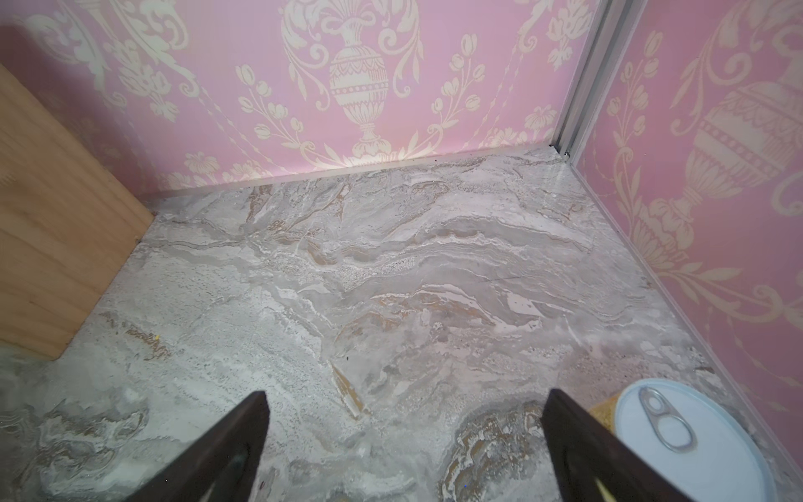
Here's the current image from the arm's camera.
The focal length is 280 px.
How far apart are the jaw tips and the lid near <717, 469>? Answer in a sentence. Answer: The distance from the fingertips to the lid near <717, 469> is 7.7 inches.
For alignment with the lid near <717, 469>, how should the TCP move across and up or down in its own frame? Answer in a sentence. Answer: In the gripper's own frame, pointing the fingers straight at the lid near <717, 469> calls for a shift of 6.9 inches to the right and 3.4 inches down.
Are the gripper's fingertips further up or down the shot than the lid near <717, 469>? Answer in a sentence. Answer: The gripper's fingertips are further up in the shot.
